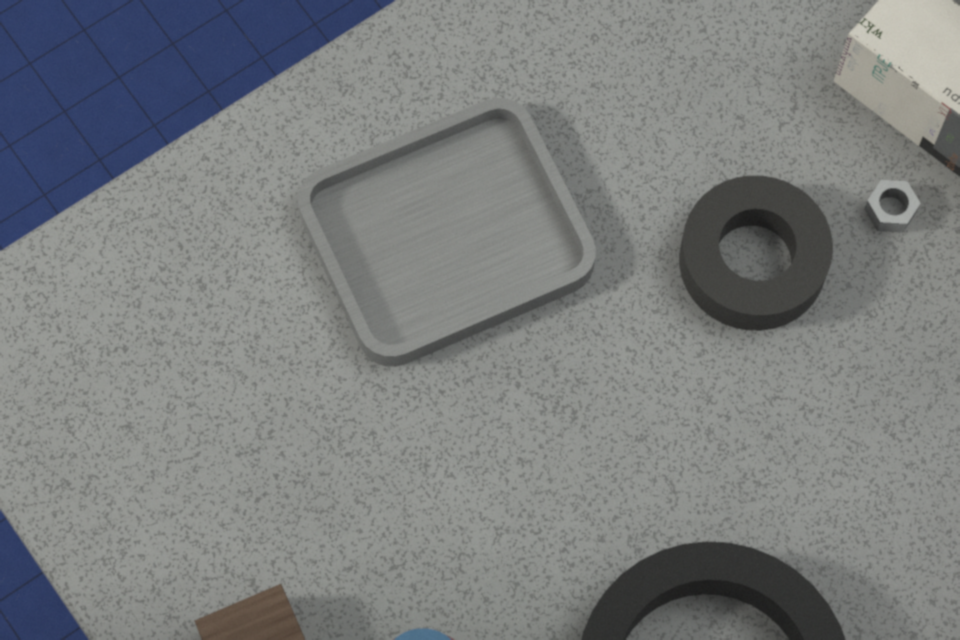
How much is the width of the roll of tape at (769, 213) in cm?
Around 6.2 cm
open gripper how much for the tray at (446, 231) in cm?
Around 10.6 cm
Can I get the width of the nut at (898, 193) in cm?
Around 1.9 cm
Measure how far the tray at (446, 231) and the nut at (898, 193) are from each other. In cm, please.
Around 19.1 cm
